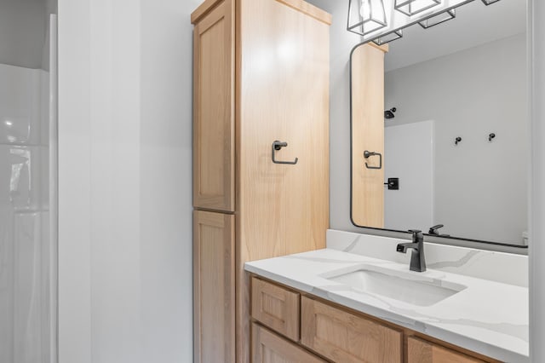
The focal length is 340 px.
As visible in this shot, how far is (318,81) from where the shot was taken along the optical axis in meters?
1.64

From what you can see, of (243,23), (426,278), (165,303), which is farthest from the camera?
(165,303)

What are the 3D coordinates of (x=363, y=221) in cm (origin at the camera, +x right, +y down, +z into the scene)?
(42, 18, 156)

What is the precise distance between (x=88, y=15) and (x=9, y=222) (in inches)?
40.0

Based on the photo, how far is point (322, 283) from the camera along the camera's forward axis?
42.9 inches

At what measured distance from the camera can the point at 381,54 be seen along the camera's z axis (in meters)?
1.49

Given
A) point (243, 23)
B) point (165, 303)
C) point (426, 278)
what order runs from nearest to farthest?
1. point (426, 278)
2. point (243, 23)
3. point (165, 303)

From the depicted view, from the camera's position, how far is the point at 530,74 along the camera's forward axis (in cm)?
50

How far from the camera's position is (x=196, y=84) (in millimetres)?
1668

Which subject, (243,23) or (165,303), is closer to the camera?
(243,23)

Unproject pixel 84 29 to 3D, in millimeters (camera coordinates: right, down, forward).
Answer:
(-792, -641, 1433)

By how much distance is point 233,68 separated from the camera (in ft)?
4.59

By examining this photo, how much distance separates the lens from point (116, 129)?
151 cm

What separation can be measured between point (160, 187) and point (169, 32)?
0.75 metres

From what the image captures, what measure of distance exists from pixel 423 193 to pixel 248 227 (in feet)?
2.32

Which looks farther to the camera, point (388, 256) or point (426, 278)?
point (388, 256)

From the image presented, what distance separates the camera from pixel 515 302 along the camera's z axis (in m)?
0.93

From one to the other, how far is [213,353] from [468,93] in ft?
4.86

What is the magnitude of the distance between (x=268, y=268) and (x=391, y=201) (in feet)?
1.95

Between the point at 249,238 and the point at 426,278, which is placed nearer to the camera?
the point at 426,278

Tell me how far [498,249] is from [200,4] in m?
1.69

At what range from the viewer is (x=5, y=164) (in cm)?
158

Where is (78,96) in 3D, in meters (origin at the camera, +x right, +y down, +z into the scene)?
(-0.81, -0.35, 1.41)
